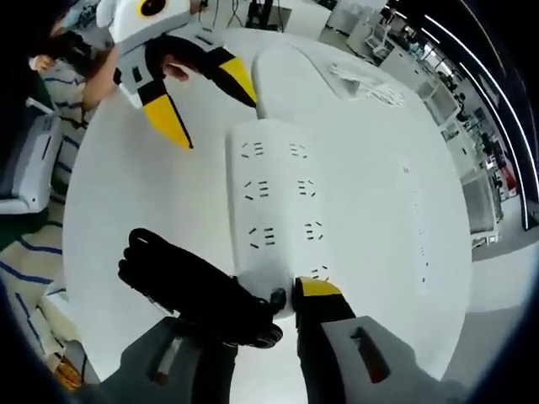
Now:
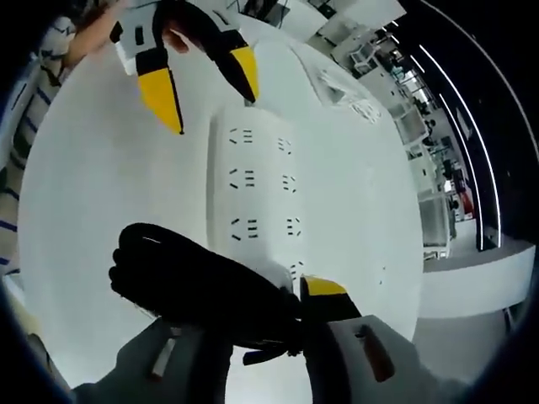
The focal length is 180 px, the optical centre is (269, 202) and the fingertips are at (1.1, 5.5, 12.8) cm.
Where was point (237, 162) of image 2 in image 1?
[251, 174]
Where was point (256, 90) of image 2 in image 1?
[255, 96]
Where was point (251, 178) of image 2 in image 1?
[265, 188]
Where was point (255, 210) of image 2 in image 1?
[271, 219]
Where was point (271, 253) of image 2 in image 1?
[288, 259]
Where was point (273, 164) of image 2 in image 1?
[286, 171]
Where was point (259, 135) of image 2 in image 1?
[270, 145]
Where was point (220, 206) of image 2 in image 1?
[238, 218]
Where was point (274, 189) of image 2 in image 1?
[290, 196]
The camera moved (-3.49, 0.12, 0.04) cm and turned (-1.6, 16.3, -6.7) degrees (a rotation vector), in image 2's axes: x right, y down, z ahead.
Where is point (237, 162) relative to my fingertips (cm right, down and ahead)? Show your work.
Same point in image 1: (251, 174)
Lens distortion: small
Corrected for the turn = (251, 174) rotated by (1.6, -16.3, 6.7) degrees = (200, 161)
Disparity in x = 200 - 237 = -37 px
Pixels from centre = 200 - 269 = -69 px
Depth = (focal length · move right - pixels from centre · move ahead) / disparity = (180 · (-3.49) - (-69) · 0.04) / (-37) = (-628.2 - (-2.76)) / (-37) = -625.44 / (-37) = 16.9 cm
Right of the camera = (x - centre x) · depth / focal length = (237 - 269) · 16.9 / 180 = -3.0 cm
Down from the camera = (y - centre y) · depth / focal length = (162 - 202) · 16.9 / 180 = -3.8 cm
From the fingertips = (right, down, depth) - fingertips = (-3.0, -3.8, 16.9) - (1.1, 5.5, 12.8) = (-4.1, -9.3, 4.1) cm
If I closed now, would that point be between the fingertips? no
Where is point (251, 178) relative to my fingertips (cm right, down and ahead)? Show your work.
Same point in image 1: (265, 188)
Lens distortion: small
Corrected for the turn = (265, 188) rotated by (1.6, -16.3, 6.7) degrees = (214, 179)
Disparity in x = 214 - 251 = -37 px
Pixels from centre = 214 - 269 = -55 px
Depth = (focal length · move right - pixels from centre · move ahead) / disparity = (180 · (-3.49) - (-55) · 0.04) / (-37) = (-628.2 - (-2.2)) / (-37) = -626 / (-37) = 16.9 cm
Right of the camera = (x - centre x) · depth / focal length = (251 - 269) · 16.9 / 180 = -1.7 cm
Down from the camera = (y - centre y) · depth / focal length = (178 - 202) · 16.9 / 180 = -2.3 cm
From the fingertips = (right, down, depth) - fingertips = (-1.7, -2.3, 16.9) - (1.1, 5.5, 12.8) = (-2.8, -7.8, 4.1) cm
If I closed now, would that point be between the fingertips? no
